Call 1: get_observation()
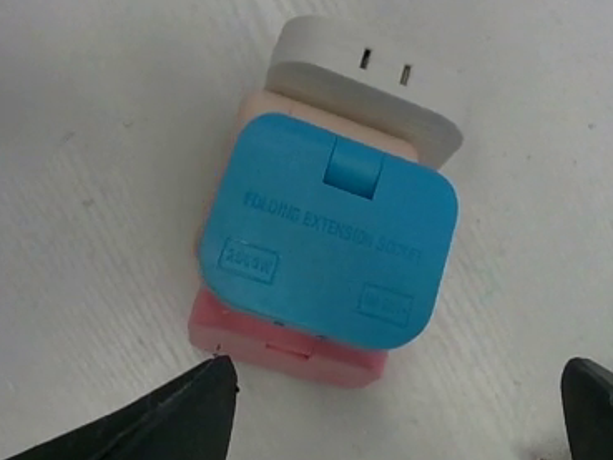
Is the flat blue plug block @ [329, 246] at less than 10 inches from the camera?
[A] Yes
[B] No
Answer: [A]
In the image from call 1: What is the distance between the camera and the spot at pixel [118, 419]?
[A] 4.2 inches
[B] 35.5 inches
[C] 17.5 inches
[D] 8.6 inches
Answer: [A]
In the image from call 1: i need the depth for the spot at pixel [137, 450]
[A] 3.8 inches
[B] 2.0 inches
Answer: [A]
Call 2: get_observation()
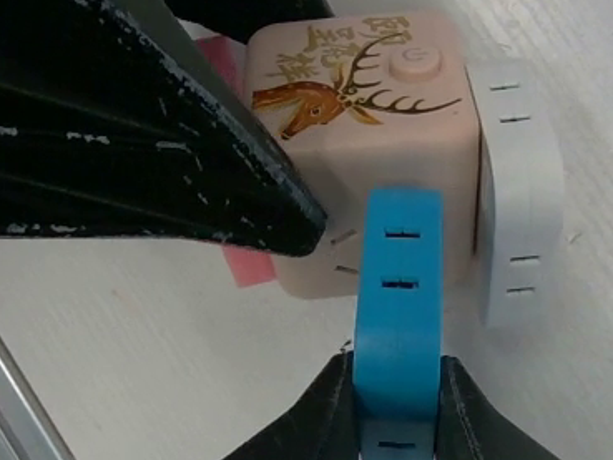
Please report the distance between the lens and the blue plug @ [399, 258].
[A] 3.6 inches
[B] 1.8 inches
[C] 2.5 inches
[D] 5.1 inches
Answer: [D]
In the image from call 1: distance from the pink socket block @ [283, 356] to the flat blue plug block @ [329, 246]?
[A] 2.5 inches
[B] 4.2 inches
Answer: [A]
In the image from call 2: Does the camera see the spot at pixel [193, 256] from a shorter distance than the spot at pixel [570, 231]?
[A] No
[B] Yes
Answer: [A]
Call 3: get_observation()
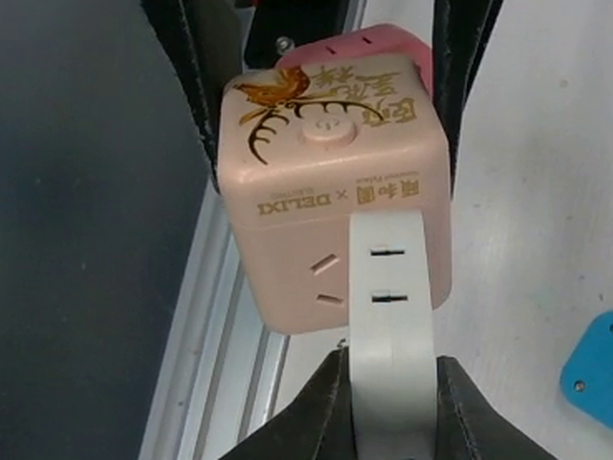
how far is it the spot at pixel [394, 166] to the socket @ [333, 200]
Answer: 0.7 inches.
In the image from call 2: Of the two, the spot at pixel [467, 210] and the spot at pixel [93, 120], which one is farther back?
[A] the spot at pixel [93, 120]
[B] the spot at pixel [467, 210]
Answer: [B]
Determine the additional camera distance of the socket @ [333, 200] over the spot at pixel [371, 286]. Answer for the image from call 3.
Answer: 1.1 inches.
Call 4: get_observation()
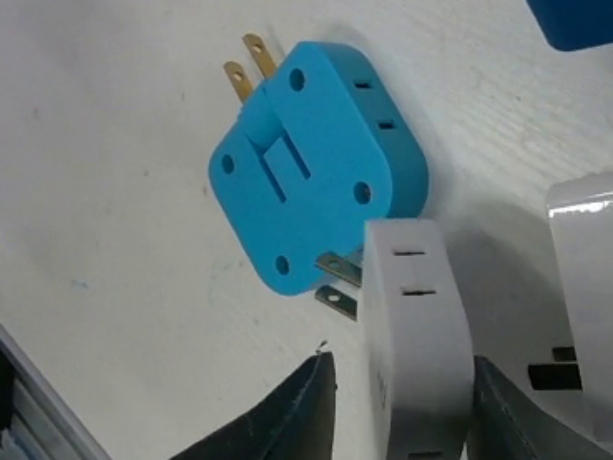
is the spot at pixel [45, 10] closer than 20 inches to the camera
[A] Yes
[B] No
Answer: [A]
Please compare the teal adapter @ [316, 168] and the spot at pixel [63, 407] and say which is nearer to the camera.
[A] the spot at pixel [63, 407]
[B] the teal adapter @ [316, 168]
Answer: [B]
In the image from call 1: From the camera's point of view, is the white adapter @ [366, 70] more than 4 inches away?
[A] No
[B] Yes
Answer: [B]
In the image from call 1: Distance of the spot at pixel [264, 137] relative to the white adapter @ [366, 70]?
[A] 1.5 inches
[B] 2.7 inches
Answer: [A]
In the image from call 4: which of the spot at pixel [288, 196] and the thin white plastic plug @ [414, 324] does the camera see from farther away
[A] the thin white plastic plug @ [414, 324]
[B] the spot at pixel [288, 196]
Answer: [B]
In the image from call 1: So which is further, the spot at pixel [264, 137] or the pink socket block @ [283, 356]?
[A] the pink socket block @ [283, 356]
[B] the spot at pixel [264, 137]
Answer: [A]
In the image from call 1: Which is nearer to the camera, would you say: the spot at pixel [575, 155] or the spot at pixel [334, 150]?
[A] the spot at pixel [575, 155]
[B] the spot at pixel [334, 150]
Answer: [B]
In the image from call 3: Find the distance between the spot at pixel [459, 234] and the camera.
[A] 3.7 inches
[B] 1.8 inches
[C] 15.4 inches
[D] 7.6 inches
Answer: [C]
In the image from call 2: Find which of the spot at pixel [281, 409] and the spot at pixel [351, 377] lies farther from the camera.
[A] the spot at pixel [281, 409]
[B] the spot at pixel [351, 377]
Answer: [A]
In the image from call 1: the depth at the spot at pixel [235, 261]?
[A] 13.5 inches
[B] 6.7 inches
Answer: [B]
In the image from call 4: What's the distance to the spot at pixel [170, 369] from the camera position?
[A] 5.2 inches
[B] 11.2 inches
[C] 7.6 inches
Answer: [B]
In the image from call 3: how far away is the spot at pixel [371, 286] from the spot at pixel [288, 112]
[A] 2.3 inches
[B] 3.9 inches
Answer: [A]
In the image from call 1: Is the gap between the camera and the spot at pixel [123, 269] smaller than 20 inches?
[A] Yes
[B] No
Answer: [A]
